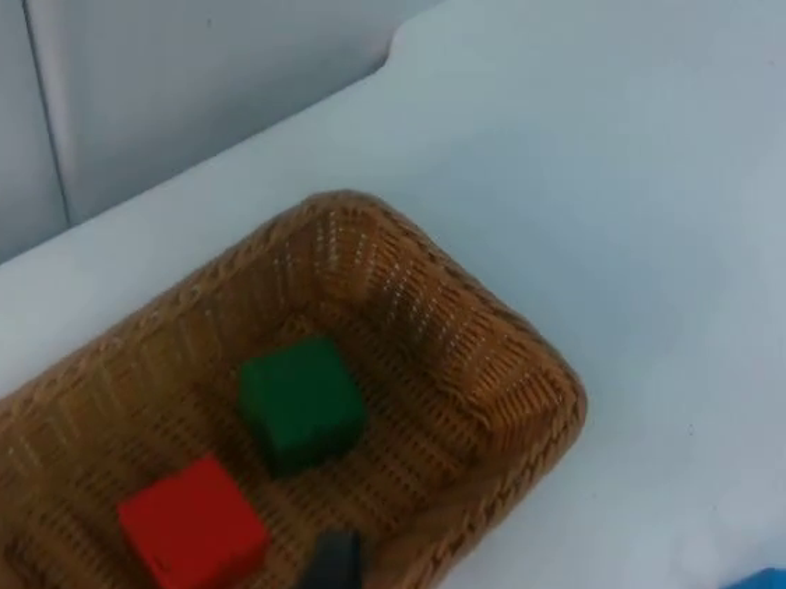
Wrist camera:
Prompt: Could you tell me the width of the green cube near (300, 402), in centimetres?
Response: 6.0

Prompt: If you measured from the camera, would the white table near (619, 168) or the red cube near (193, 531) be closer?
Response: red cube

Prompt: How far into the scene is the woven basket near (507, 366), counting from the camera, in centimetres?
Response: 46.2

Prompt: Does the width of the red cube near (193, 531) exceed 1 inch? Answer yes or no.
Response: yes

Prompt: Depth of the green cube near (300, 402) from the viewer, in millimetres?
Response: 415

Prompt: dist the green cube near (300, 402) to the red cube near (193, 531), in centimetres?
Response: 8.1

